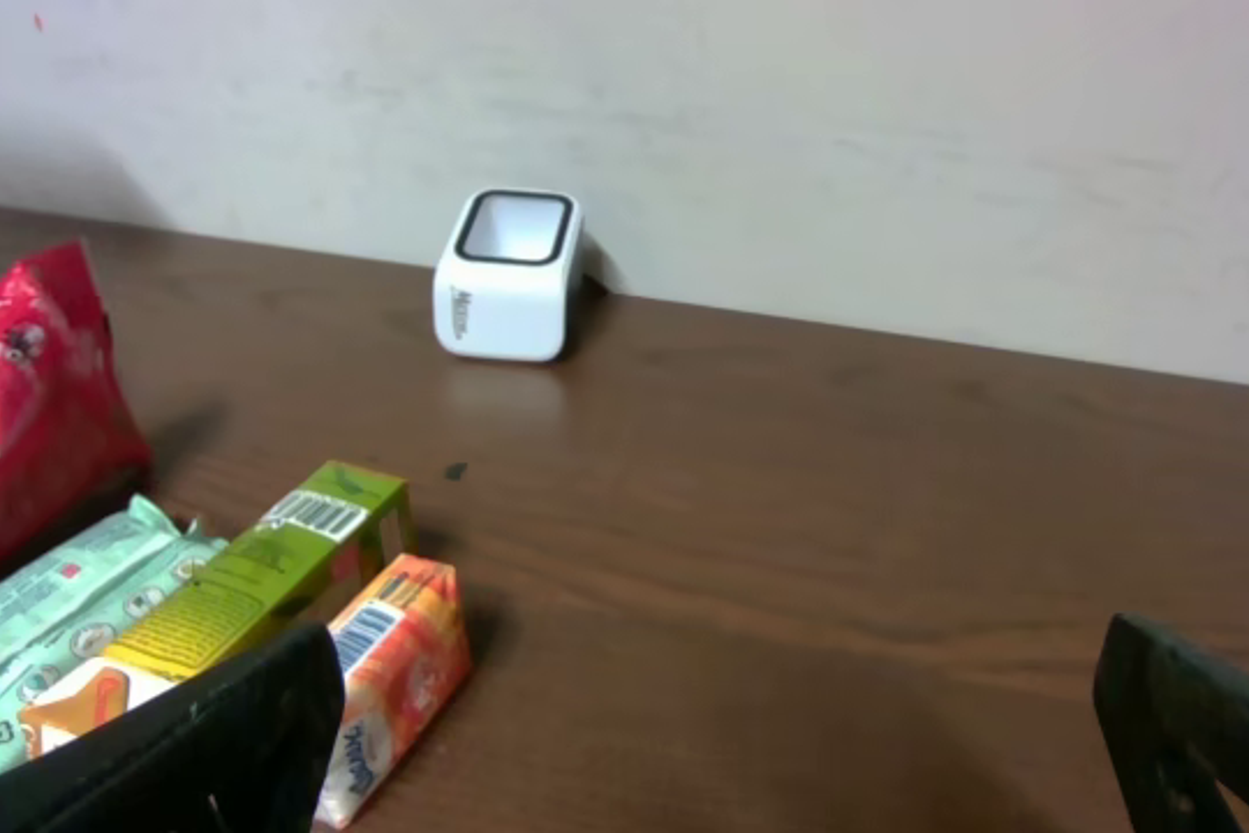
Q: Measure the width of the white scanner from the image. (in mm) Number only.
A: 90
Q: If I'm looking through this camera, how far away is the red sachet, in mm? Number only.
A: 316
